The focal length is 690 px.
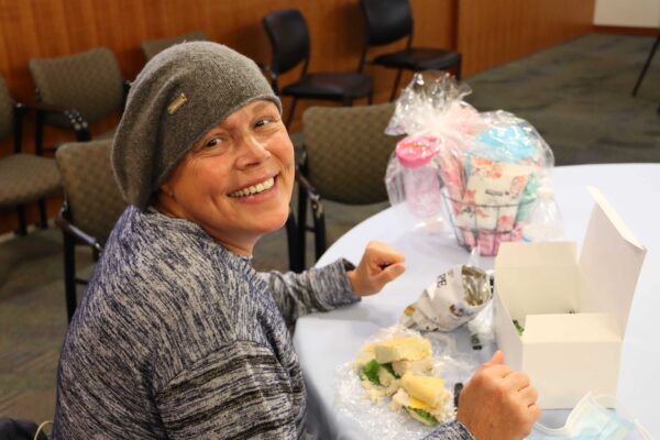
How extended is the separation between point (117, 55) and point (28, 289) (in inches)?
60.1

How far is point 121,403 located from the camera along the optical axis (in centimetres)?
94

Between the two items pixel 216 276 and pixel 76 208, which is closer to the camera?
pixel 216 276

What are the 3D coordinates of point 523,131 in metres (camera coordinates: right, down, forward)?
(0.43, -0.20, 1.53)

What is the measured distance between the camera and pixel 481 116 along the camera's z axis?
1.61 metres

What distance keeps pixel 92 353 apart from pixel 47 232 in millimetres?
3023

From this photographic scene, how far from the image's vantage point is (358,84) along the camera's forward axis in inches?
167

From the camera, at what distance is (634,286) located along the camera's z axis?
0.94 metres

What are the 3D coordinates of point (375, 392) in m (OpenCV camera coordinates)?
(0.07, 0.27, 1.09)

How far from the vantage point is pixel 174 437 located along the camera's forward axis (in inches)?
35.5

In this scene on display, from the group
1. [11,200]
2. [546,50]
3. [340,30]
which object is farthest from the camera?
[546,50]

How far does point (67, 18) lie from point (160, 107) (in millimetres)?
3138

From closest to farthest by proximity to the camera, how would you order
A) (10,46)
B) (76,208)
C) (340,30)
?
1. (76,208)
2. (10,46)
3. (340,30)

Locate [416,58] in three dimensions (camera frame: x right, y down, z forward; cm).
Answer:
(60, -111, 474)

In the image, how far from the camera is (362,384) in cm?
112

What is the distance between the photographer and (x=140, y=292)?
91 centimetres

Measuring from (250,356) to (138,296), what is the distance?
17 cm

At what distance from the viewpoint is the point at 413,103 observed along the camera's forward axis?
1672 mm

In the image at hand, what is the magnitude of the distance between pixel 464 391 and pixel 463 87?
96 centimetres

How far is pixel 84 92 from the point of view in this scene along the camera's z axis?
11.8 feet

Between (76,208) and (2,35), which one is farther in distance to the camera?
(2,35)

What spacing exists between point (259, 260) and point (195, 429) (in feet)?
7.60

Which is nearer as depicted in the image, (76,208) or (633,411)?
(633,411)
